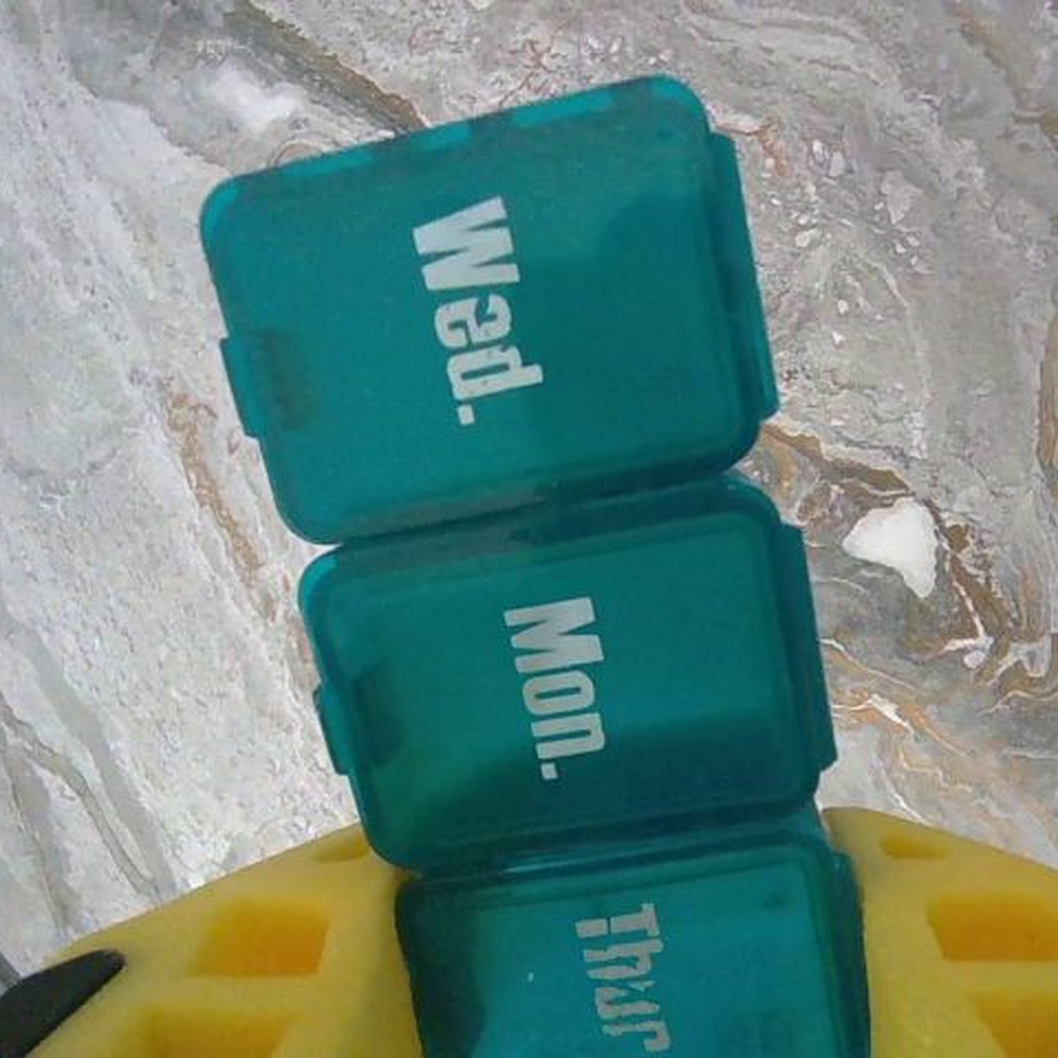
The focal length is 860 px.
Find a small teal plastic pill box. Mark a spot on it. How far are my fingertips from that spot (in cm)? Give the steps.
Where the fingertips would meet: pixel (634, 855), depth ≈ 9.3 cm
Small teal plastic pill box: pixel (492, 314), depth ≈ 6.3 cm
Forward = object depth - fingertip depth = 6.3 - 9.3 = -3.0 cm
Right of the fingertips ≈ -1.1 cm
Down from the fingertips ≈ -5.1 cm
Straight-line distance = √(forward² + right² + down²) = √((-3.0)² + (-1.1)² + (-5.1)²) = 6.0 cm
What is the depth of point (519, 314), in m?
0.062
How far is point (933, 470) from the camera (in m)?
0.186
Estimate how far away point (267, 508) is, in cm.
25.8
